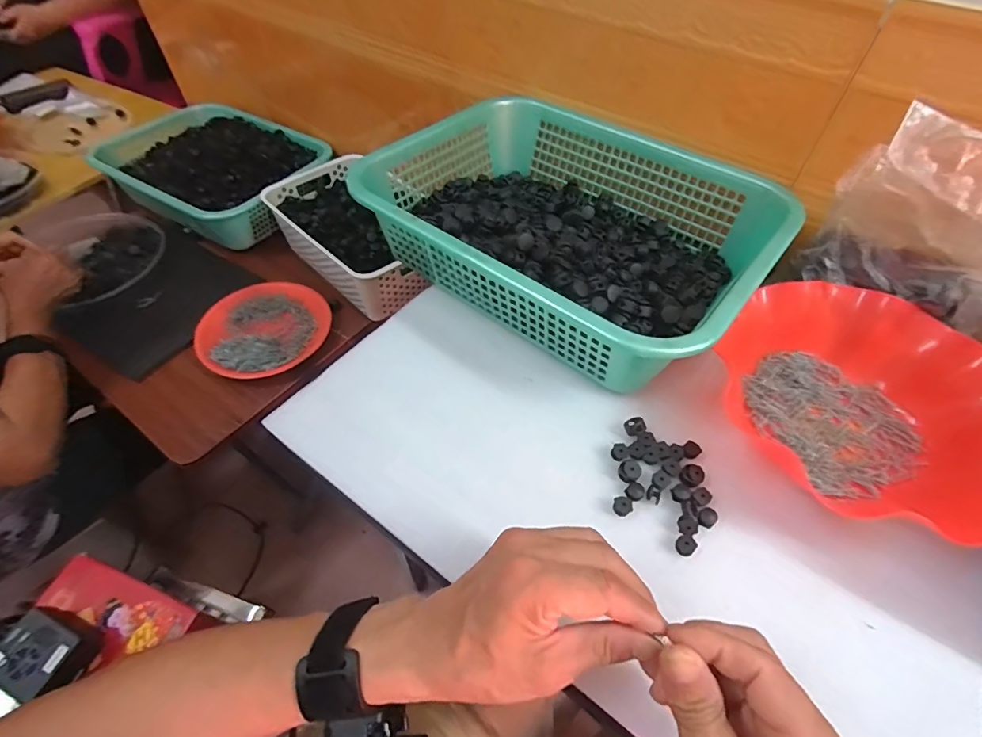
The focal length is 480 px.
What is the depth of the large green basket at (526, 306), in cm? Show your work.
Endpoints: (385, 146), (713, 344)
Actual size ≈ 39.9 cm
Size in the image = √((713 - 385)² + (344 - 146)²) = 383 px
Distance = focal length · actual size / size in the image = 480 · 39.9 / 383 = 50.0 cm
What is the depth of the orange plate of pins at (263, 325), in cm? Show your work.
Endpoints: (195, 353), (330, 308)
Actual size ≈ 22.2 cm
Size in the image = √((330 - 195)² + (353 - 308)²) = 142 px
Distance = focal length · actual size / size in the image = 480 · 22.2 / 142 = 75.0 cm
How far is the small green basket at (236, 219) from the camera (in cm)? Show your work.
Endpoints: (98, 145), (272, 233)
Actual size ≈ 38.0 cm
Size in the image = √((272 - 98)² + (233 - 145)²) = 195 px
Distance = focal length · actual size / size in the image = 480 · 38.0 / 195 = 93.5 cm
